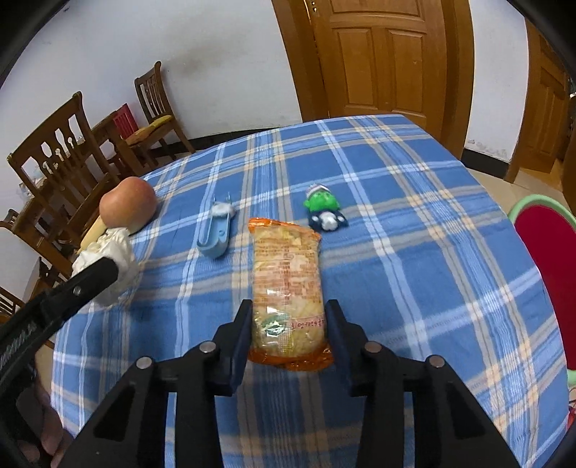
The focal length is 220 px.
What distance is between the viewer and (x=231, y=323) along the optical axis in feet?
0.309

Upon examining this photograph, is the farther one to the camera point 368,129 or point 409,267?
point 368,129

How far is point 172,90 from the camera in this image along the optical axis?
3.886 feet

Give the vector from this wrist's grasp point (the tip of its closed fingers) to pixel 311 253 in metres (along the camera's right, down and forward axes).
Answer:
(0.013, -0.035, 0.005)

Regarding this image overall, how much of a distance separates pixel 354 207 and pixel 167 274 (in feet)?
0.552

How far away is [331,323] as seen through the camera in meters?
0.099

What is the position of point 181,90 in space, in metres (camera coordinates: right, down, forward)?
(-0.792, -1.187, 1.174)

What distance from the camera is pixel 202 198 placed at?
22.7 cm

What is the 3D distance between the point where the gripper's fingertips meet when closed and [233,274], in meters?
0.054

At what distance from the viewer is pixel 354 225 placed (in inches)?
6.37

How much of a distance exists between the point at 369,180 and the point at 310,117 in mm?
1202

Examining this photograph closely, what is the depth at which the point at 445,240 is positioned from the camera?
0.136 metres

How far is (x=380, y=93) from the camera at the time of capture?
1016 mm

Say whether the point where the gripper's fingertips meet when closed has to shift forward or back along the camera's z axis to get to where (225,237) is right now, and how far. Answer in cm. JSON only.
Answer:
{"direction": "forward", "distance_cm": 4.3}

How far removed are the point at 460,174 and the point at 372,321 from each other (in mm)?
190

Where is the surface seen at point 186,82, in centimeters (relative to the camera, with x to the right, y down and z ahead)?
(-72.9, -119.9, 110.9)

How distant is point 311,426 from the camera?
9.0 centimetres

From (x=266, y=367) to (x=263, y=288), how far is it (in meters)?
0.047

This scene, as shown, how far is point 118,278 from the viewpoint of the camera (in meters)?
0.117

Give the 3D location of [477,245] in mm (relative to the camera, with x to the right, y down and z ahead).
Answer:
(147, -4, 125)

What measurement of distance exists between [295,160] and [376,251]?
14.4 centimetres

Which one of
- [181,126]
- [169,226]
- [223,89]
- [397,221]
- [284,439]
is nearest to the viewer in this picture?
[284,439]

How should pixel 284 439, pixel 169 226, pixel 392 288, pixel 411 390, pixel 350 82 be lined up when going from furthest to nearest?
1. pixel 350 82
2. pixel 169 226
3. pixel 392 288
4. pixel 284 439
5. pixel 411 390

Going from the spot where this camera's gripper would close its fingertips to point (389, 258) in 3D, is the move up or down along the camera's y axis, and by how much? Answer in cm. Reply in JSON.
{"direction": "up", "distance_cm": 3.1}

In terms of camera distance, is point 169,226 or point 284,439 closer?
point 284,439

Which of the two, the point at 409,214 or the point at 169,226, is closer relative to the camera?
the point at 409,214

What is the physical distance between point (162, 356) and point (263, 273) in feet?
0.328
